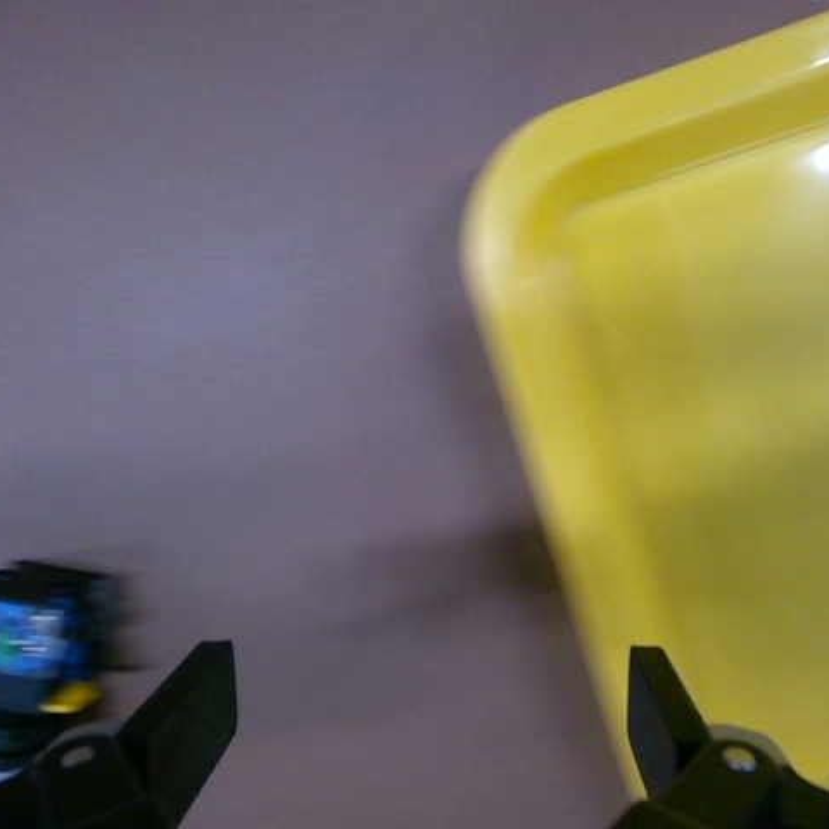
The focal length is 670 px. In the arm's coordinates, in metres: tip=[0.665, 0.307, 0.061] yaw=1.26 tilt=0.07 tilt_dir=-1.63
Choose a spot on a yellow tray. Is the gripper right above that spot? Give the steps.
Yellow tray: at (748, 259)
Going straight down, the gripper lands at: (462, 567)
Error right in the image ≈ 0.092 m
Error up in the image ≈ 0.101 m
Image right, in the arm's axes = (cos(yaw), sin(yaw)) = (cos(1.26), sin(1.26)) = (0.306, 0.952)
Image up, in the arm's axes = (-sin(yaw), cos(yaw)) = (-0.952, 0.306)
Move = error right × image right + error up × image up = 0.092 × (0.306, 0.952) + 0.101 × (-0.952, 0.306) = (-0.068, 0.118) m
Goal = tip + move = (0.665, 0.307) + (-0.068, 0.118) = (0.597, 0.425) m
Distance to move = √((-0.068)² + 0.118²) = 0.136 m
Lined up (within 0.02 m)? 0.136 ≥ 0.02, so no
